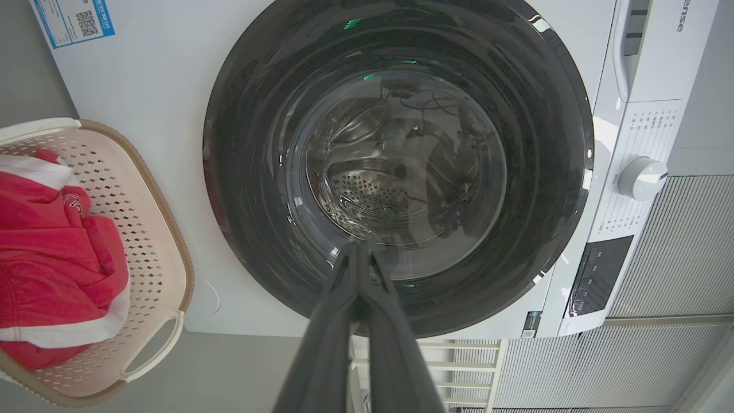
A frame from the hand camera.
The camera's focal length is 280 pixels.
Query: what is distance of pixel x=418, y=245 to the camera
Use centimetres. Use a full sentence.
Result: The depth of pixel x=418, y=245 is 42.8cm.
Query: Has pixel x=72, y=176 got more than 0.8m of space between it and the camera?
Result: No.
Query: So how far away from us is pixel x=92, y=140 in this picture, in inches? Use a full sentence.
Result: Pixel x=92, y=140 lies at roughly 12.3in from the camera.
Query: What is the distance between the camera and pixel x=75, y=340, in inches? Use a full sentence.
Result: In camera coordinates, pixel x=75, y=340 has a depth of 10.1in.
